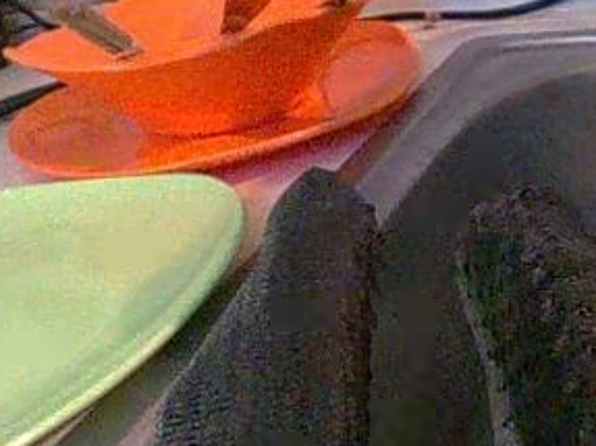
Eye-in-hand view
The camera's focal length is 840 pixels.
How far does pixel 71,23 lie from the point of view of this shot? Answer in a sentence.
The depth is 31.9cm.
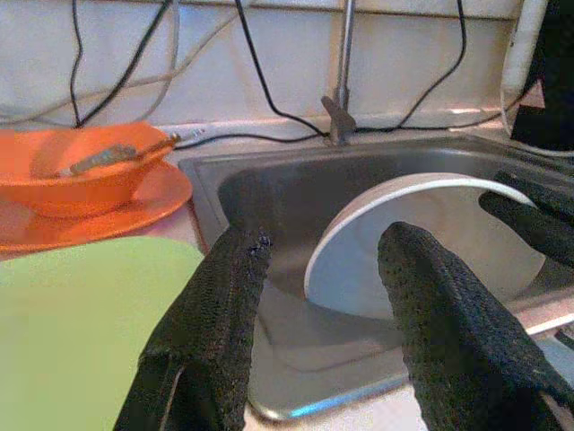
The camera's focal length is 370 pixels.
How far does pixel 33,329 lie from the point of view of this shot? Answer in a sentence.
The depth is 21.5cm.
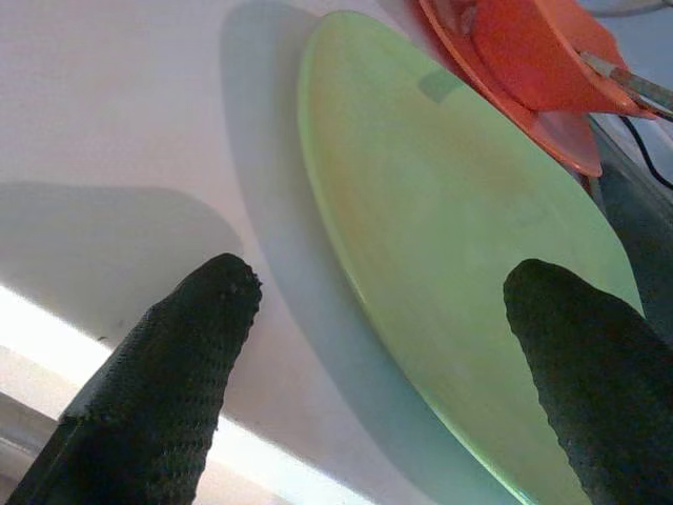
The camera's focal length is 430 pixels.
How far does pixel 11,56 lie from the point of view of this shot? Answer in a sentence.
The depth is 10.4cm.
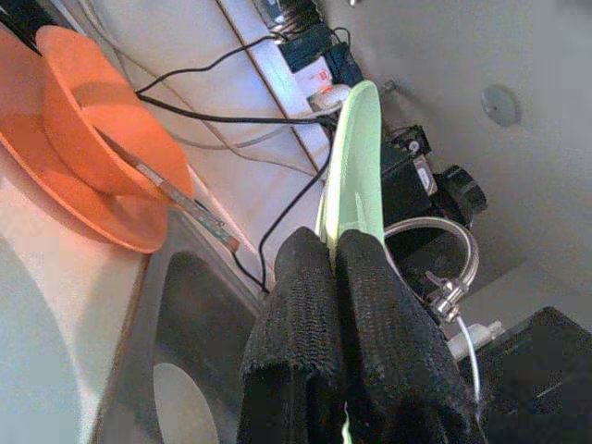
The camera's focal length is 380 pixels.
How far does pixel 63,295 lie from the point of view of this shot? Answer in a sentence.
The depth is 22.6cm.
